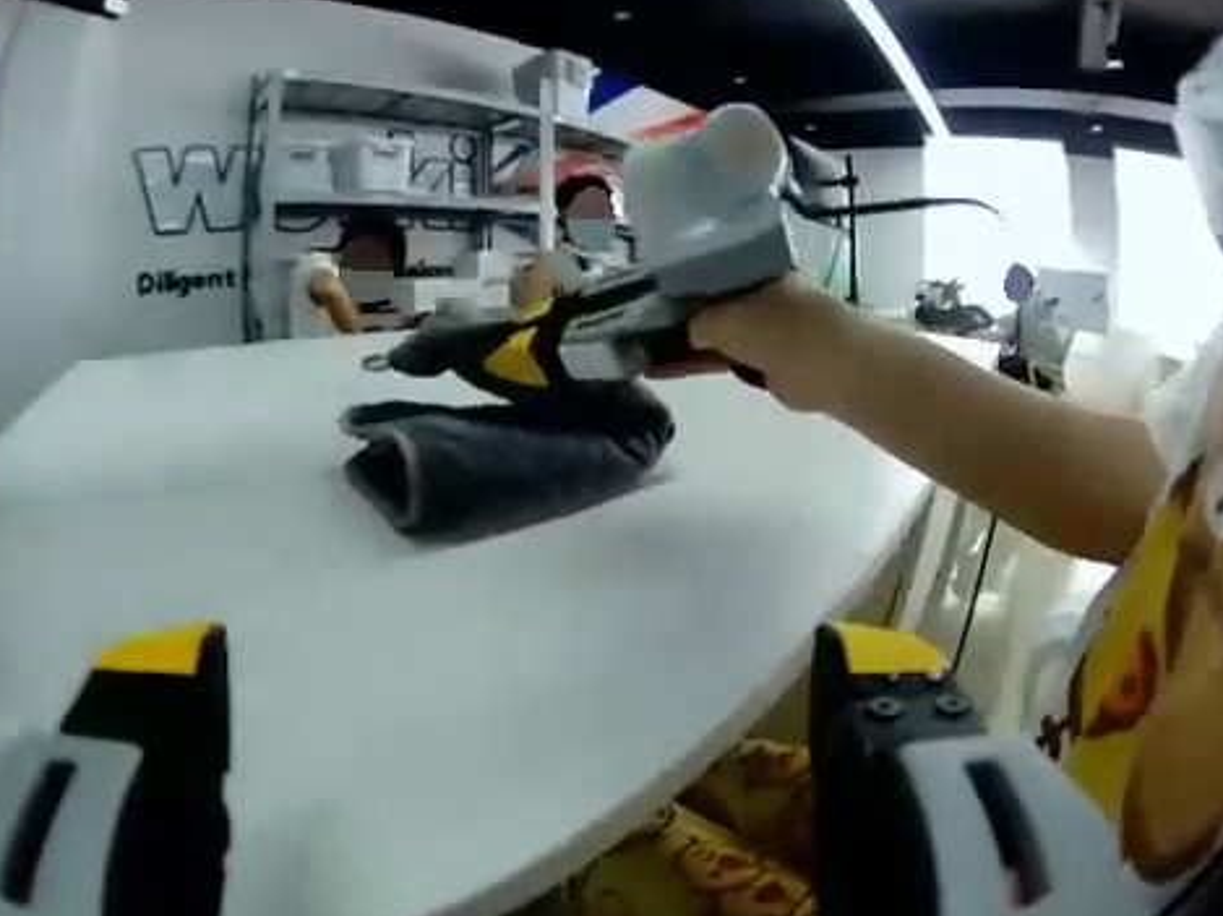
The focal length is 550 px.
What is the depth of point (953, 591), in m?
1.56
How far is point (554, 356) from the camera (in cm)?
30.5
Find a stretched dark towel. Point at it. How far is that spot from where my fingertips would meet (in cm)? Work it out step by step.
Where the fingertips would meet: at (536, 596), depth ≈ 12.4 cm
Stretched dark towel: at (442, 471), depth ≈ 28.4 cm
Forward = object depth - fingertip depth = 28.4 - 12.4 = 16.0 cm
Right of the fingertips ≈ -5.3 cm
Down from the fingertips ≈ -0.5 cm
Straight-line distance = √(forward² + right² + down²) = √(16.0² + (-5.3)² + (-0.5)²) = 16.9 cm
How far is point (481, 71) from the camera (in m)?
3.63
